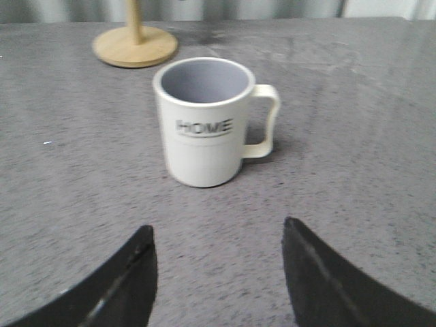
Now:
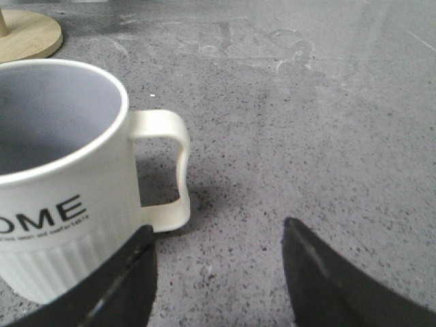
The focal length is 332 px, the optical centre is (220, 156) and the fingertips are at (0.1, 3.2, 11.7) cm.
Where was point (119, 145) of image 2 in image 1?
[245, 102]
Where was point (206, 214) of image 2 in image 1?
[277, 154]
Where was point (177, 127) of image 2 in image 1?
[275, 93]
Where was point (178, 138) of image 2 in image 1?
[274, 99]
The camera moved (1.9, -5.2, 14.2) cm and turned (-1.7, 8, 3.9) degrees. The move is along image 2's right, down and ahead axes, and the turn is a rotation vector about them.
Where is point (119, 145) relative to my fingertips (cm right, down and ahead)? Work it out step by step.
Match in image 1: (245, 102)
Lens distortion: small
With the camera's turn undone = (245, 102) rotated by (1.7, -8, -3.9) degrees = (195, 92)
Shift in x = 195 − 119 = 76 px
Pixels from centre = 195 − 220 = -25 px
Depth = (focal length × move right − pixels from centre × move ahead) ÷ shift = (332 × 1.9 − (-25) × 14.2) ÷ 76 = (630.8 − (-355)) ÷ 76 = 985.8 ÷ 76 = 13.0 cm
Right of the camera = (x − centre x) × depth ÷ focal length = (119 − 220) × 13.0 ÷ 332 = -4.0 cm
Down from the camera = (y − centre y) × depth ÷ focal length = (145 − 156) × 13.0 ÷ 332 = -0.4 cm
Offset = (right, down, depth) − fingertips = (-4.0, -0.4, 13.0) − (0.1, 3.2, 11.7) = (-4.1, -3.6, 1.3) cm
Would closing now pinch that exact spot? no
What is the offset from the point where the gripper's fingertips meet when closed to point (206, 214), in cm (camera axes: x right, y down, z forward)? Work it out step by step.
Match in image 1: (277, 154)
Lens distortion: small
With the camera's turn undone = (277, 154) rotated by (1.7, -8, -3.9) degrees = (230, 142)
Shift in y = 142 − 214 = -72 px
Pixels from centre = 142 − 156 = -14 px
Depth = (focal length × move down − pixels from centre × move ahead) ÷ shift = (332 × (-5.2) − (-14) × 14.2) ÷ (-72) = (-1726.4 − (-198.8)) ÷ (-72) = -1527.6 ÷ (-72) = 21.2 cm
Right of the camera = (x − centre x) × depth ÷ focal length = (206 − 220) × 21.2 ÷ 332 = -0.9 cm
Down from the camera = (y − centre y) × depth ÷ focal length = (214 − 156) × 21.2 ÷ 332 = 3.7 cm
Offset = (right, down, depth) − fingertips = (-0.9, 3.7, 21.2) − (0.1, 3.2, 11.7) = (-1.0, 0.5, 9.5) cm
Would closing now pinch that exact spot? no
